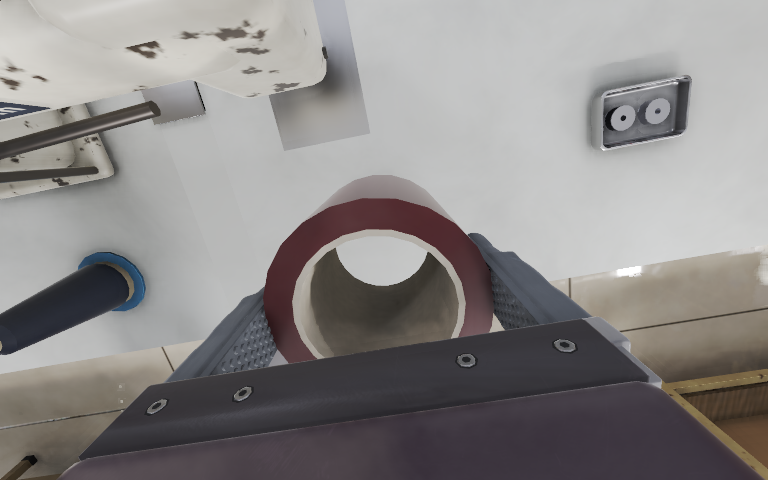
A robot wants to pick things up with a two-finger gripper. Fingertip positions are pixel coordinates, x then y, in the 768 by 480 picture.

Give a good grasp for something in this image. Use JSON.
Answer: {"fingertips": [[632, 153], [636, 73]]}

